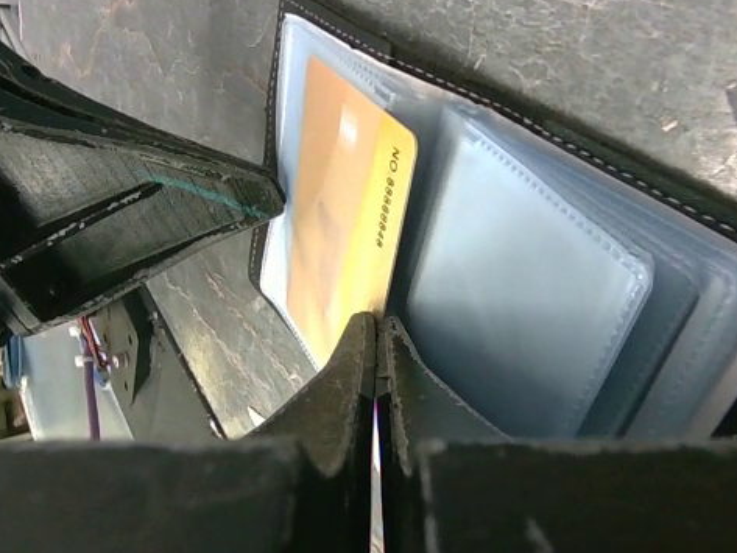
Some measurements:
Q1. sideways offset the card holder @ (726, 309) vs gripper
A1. right by 5.3 centimetres

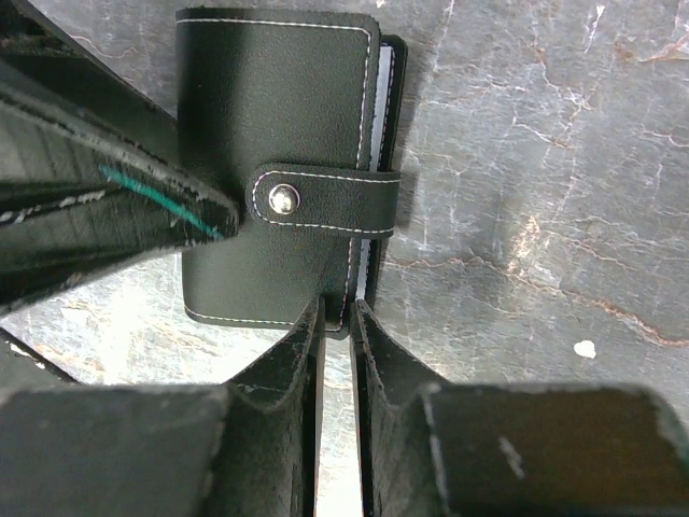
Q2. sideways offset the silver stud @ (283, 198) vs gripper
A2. left by 1.6 centimetres

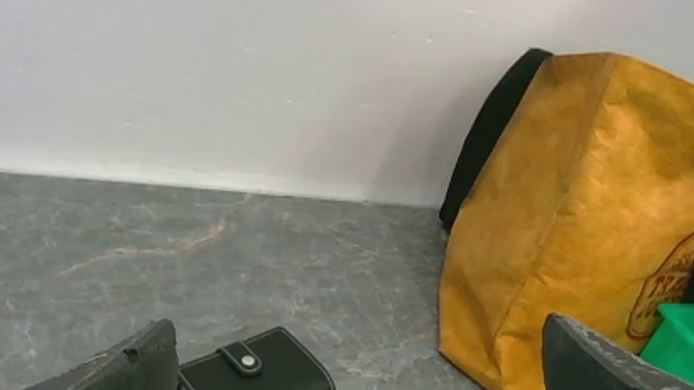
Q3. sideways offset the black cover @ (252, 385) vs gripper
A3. left by 8.4 centimetres

